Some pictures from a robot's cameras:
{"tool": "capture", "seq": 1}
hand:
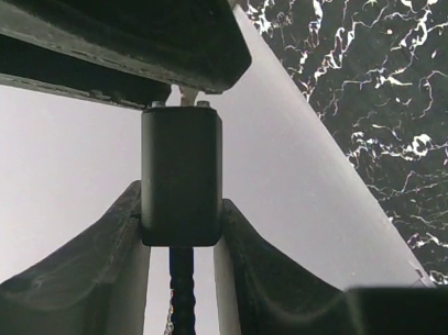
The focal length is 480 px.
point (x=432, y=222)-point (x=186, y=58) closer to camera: point (x=186, y=58)
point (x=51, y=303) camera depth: 0.07 metres
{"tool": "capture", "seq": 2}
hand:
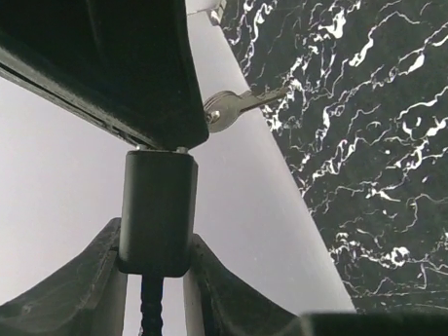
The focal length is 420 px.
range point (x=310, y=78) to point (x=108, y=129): 0.59 metres
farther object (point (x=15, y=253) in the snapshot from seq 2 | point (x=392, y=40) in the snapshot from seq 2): point (x=15, y=253) in the snapshot from seq 2
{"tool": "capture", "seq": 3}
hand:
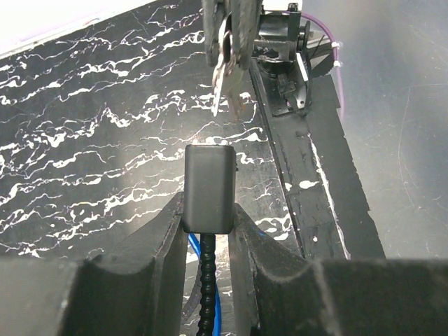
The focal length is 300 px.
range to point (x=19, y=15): 0.65 metres
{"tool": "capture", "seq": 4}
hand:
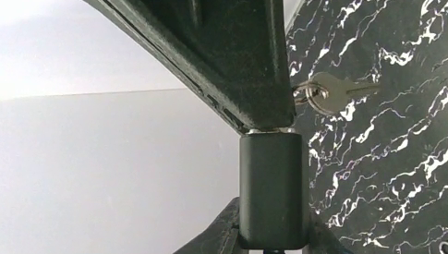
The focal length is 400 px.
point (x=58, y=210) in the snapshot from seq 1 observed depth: 0.72 metres
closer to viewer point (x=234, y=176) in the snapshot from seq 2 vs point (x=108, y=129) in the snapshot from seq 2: point (x=108, y=129) in the snapshot from seq 2
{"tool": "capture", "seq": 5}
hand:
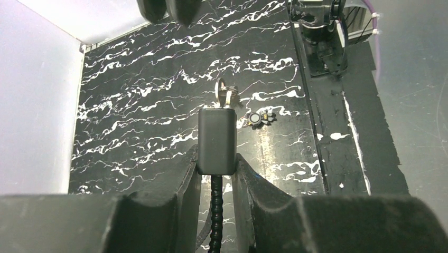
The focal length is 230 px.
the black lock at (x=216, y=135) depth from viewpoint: 0.10 metres
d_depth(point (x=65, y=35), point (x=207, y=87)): 0.23 metres
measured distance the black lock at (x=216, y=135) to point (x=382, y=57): 0.47 metres
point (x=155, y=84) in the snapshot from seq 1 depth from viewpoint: 0.12 metres
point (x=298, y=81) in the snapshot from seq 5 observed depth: 0.48 metres
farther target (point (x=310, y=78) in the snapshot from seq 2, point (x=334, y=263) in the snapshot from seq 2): point (x=334, y=263) in the snapshot from seq 2
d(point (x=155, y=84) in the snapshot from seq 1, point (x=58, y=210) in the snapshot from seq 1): 0.65 metres
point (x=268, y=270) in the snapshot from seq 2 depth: 0.77 metres
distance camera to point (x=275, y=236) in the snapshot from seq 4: 0.10 metres
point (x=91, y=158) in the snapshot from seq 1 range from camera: 0.74 metres
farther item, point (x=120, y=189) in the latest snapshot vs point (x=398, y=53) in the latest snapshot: point (x=120, y=189) in the latest snapshot
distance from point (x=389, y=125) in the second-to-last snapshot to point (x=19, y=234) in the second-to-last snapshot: 0.66 metres
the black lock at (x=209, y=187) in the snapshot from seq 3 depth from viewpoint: 0.10 metres
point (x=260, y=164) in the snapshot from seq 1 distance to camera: 0.78 metres
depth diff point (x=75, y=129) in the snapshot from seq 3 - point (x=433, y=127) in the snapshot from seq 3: 0.11 metres
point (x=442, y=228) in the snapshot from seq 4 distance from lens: 0.51 metres
